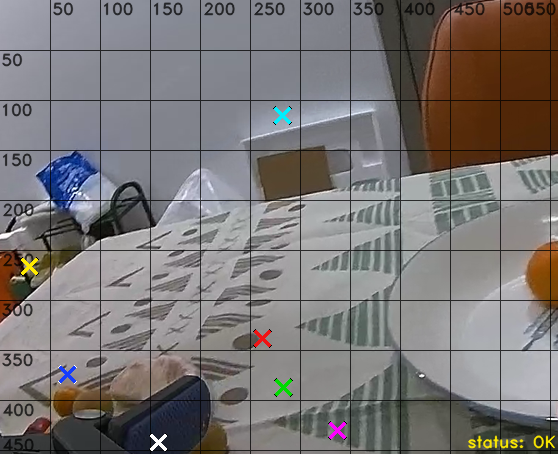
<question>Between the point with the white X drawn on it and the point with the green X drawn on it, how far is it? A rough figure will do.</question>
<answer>211 mm.</answer>
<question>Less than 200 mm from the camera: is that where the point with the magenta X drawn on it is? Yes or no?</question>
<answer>No.</answer>
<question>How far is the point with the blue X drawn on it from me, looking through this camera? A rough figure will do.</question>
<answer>396 mm.</answer>
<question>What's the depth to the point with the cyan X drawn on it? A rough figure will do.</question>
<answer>1832 mm.</answer>
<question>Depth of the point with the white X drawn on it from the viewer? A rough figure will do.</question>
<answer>111 mm.</answer>
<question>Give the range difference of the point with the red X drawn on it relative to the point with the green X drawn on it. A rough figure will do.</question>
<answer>49 mm.</answer>
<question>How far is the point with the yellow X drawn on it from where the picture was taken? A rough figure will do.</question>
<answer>2219 mm.</answer>
